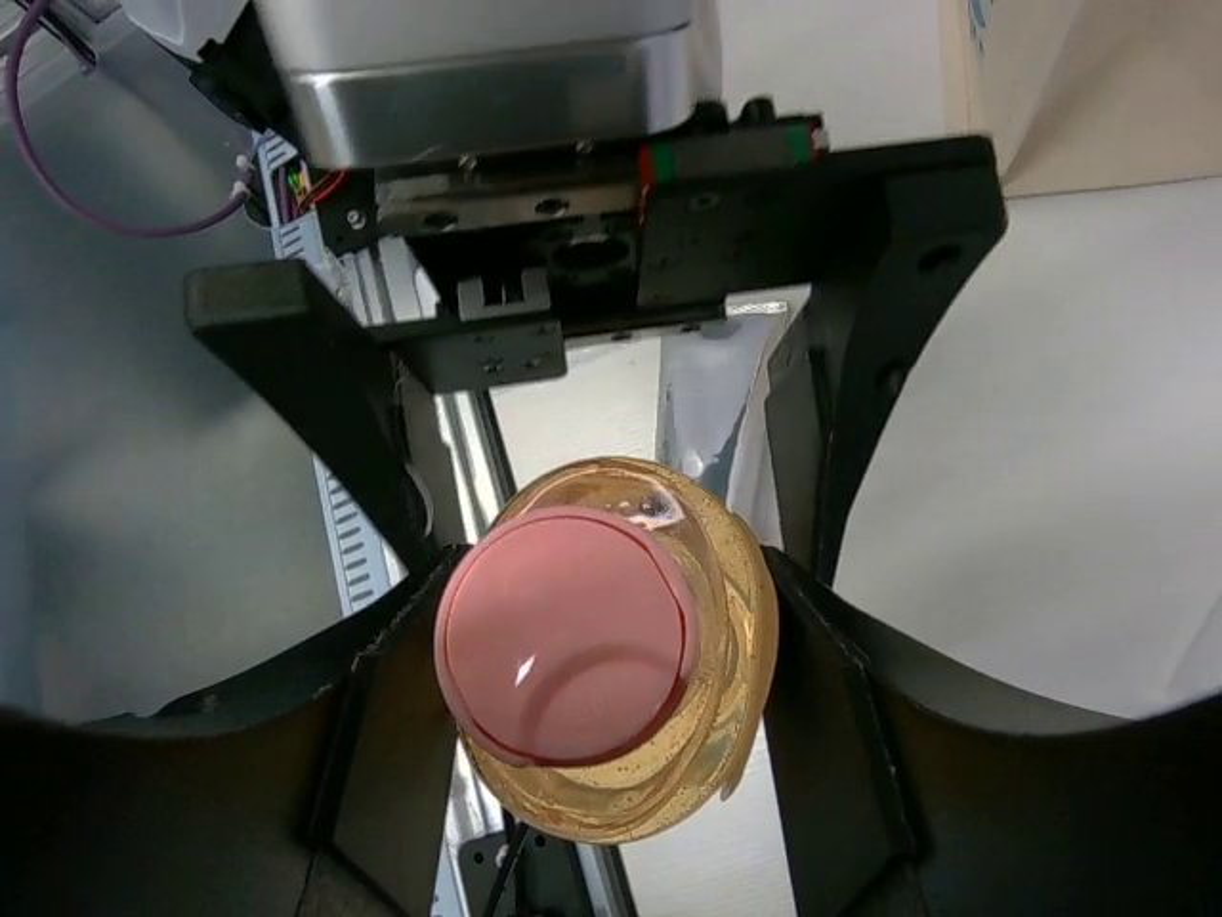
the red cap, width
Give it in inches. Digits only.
1.3

